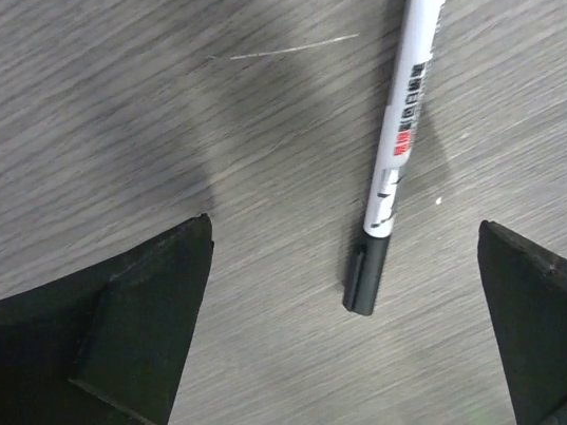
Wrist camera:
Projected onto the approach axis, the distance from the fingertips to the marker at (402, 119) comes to 0.8 in.
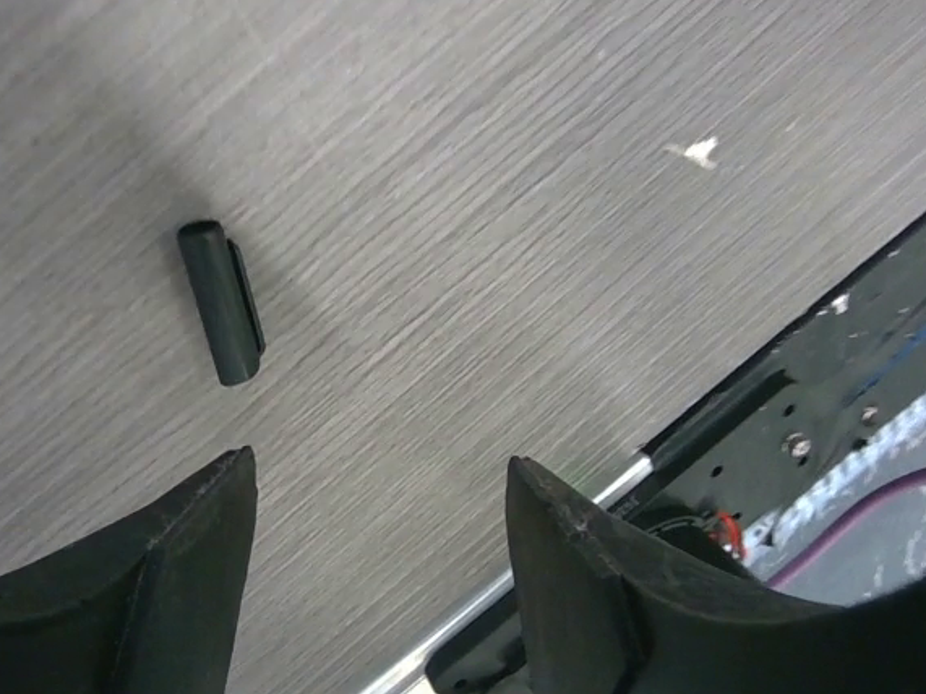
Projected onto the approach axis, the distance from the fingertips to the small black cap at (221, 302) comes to 1.8 in.
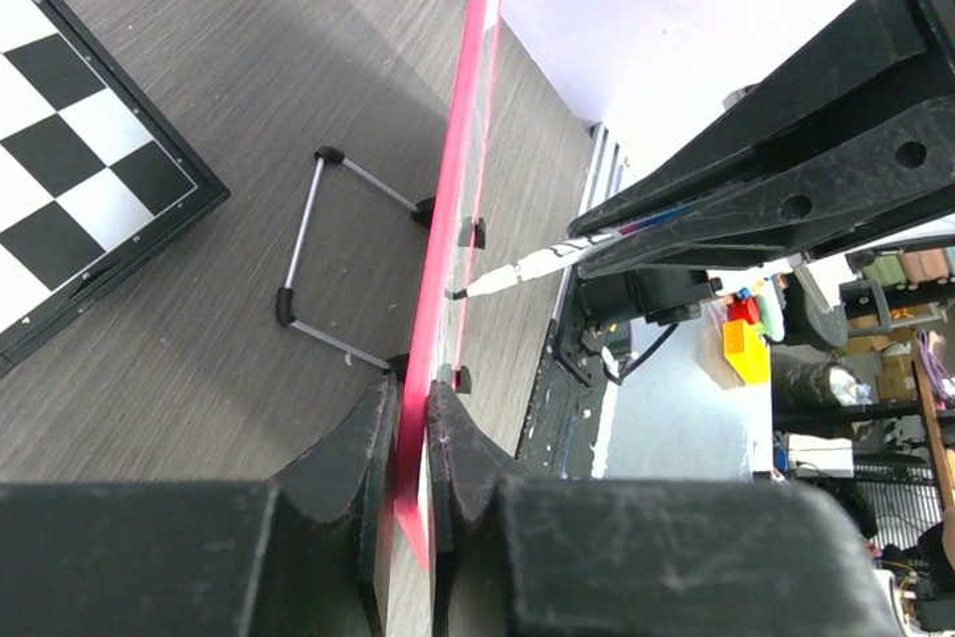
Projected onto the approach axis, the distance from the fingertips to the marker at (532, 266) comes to 3.3 in.
